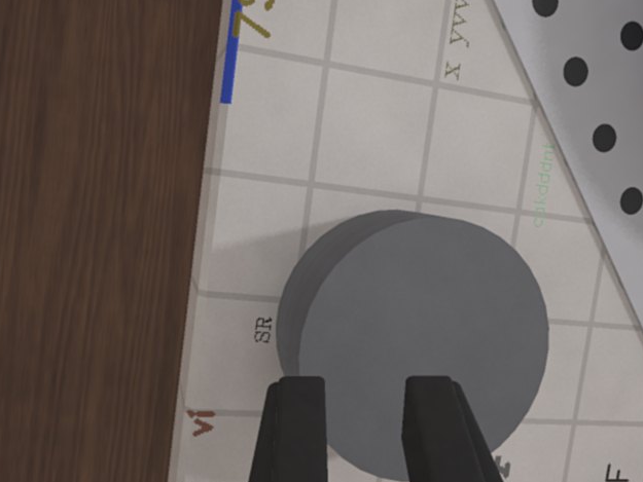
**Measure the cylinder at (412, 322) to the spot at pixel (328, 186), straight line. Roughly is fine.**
42mm

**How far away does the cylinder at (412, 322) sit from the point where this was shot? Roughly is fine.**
147mm

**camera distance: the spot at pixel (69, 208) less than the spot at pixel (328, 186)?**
no

